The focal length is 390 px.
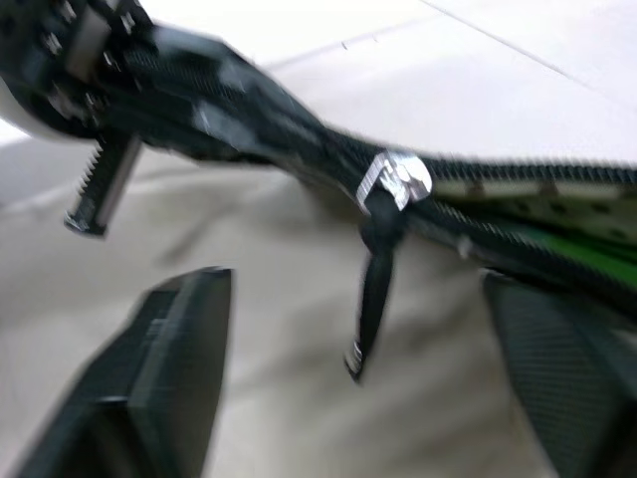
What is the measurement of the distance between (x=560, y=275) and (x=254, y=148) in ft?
0.302

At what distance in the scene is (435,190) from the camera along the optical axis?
0.101 meters

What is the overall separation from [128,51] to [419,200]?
0.114 meters

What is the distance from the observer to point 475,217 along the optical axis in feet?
0.328

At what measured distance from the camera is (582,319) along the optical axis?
0.224 ft

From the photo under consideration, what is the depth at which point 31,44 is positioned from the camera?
11.7 centimetres

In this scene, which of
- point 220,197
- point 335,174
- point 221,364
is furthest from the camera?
point 220,197

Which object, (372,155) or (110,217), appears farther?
(110,217)

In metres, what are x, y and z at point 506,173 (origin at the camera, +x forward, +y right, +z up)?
(0.097, 0.048, 0.016)

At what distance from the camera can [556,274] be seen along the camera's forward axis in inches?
3.13

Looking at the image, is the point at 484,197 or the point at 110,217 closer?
the point at 484,197

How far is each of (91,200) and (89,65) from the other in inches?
1.85

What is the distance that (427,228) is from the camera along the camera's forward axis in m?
0.102

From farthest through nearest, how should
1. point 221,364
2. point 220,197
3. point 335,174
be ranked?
point 220,197, point 335,174, point 221,364

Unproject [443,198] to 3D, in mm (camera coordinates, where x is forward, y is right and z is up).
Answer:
(101, 33, 11)

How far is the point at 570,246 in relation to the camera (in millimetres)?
84

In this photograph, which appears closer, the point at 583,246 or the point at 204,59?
the point at 583,246

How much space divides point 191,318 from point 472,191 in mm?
73

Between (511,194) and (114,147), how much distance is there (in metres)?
0.133

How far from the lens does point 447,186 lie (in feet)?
0.328

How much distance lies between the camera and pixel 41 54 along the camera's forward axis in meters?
0.119

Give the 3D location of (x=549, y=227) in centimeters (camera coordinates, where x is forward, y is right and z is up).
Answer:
(8.9, 5.4, 0.3)

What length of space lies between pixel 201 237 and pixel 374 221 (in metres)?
0.123
